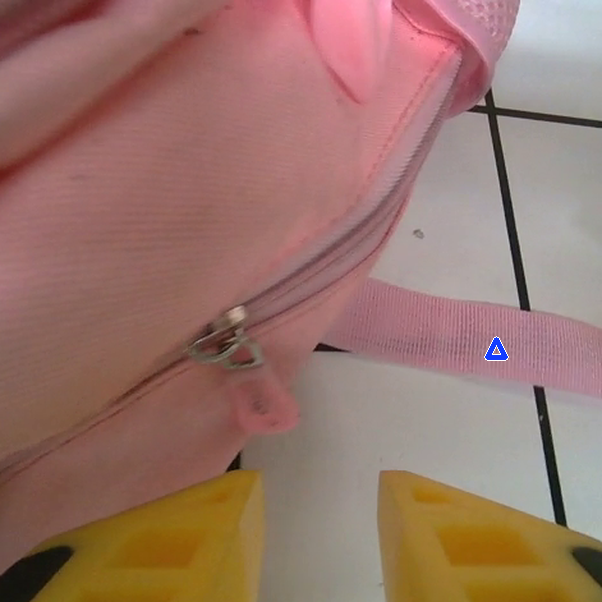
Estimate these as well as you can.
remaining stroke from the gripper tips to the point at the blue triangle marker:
77 millimetres.
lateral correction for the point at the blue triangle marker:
Right.
